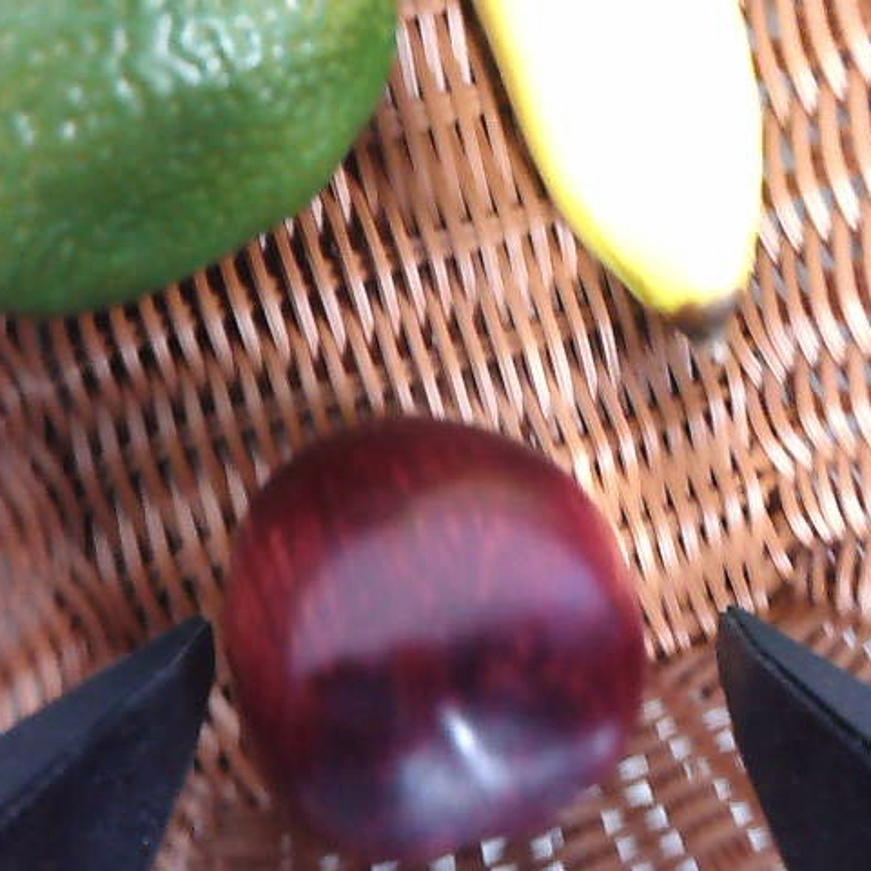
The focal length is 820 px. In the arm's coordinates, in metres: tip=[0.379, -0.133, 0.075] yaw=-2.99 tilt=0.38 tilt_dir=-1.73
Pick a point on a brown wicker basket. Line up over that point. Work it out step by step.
Brown wicker basket: pixel (828, 476)
Going straight down, the gripper lands at: (475, 634)
Offset right in the image ≈ 0.073 m
Offset up in the image ≈ 0.021 m
Image right, in the arm's axes = (cos(yaw), sin(yaw)) = (cos(-2.99), sin(-2.99)) = (-0.989, -0.151)
Image up, in the arm's axes = (-sin(yaw), cos(yaw)) = (0.151, -0.989)
Move = offset right × image right + offset up × image up = 0.073 × (-0.989, -0.151) + 0.021 × (0.151, -0.989) = (-0.069, -0.032) m
New position = tip + move = (0.379, -0.133) + (-0.069, -0.032) = (0.310, -0.165) m
Distance to move = √((-0.069)² + (-0.032)²) = 0.076 m
Lined up before moving (within 0.02 m)? 0.076 ≥ 0.02, so no
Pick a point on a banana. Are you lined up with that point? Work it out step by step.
Banana: pixel (630, 91)
Going straight down, the gripper lands at: (475, 634)
Offset right in the image ≈ 0.023 m
Offset up in the image ≈ 0.079 m
Image right, in the arm's axes = (cos(yaw), sin(yaw)) = (cos(-2.99), sin(-2.99)) = (-0.989, -0.151)
Image up, in the arm's axes = (-sin(yaw), cos(yaw)) = (0.151, -0.989)
Move = offset right × image right + offset up × image up = 0.023 × (-0.989, -0.151) + 0.079 × (0.151, -0.989) = (-0.011, -0.082) m
New position = tip + move = (0.379, -0.133) + (-0.011, -0.082) = (0.368, -0.215) m
Distance to move = √((-0.011)² + (-0.082)²) = 0.083 m
Lined up (within 0.02 m)? 0.083 ≥ 0.02, so no
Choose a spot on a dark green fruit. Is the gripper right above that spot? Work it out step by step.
Dark green fruit: pixel (82, 149)
Going straight down, the gripper lands at: (475, 634)
Offset right in the image ≈ -0.051 m
Offset up in the image ≈ 0.065 m
Image right, in the arm's axes = (cos(yaw), sin(yaw)) = (cos(-2.99), sin(-2.99)) = (-0.989, -0.151)
Image up, in the arm's axes = (-sin(yaw), cos(yaw)) = (0.151, -0.989)
Move = offset right × image right + offset up × image up = -0.051 × (-0.989, -0.151) + 0.065 × (0.151, -0.989) = (0.060, -0.057) m
New position = tip + move = (0.379, -0.133) + (0.060, -0.057) = (0.439, -0.190) m
Distance to move = √(0.060² + (-0.057)²) = 0.083 m
Lined up (within 0.02 m)? 0.083 ≥ 0.02, so no
